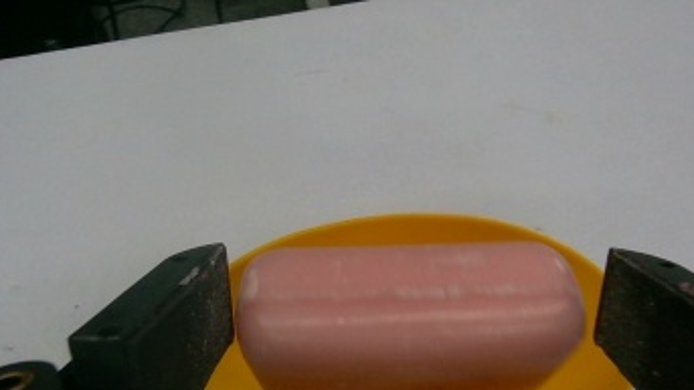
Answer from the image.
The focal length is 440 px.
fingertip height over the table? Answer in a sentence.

I'd estimate 66 mm.

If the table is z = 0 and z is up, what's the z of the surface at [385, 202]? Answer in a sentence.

It's 0 mm up.

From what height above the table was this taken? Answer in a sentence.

It's 167 mm up.

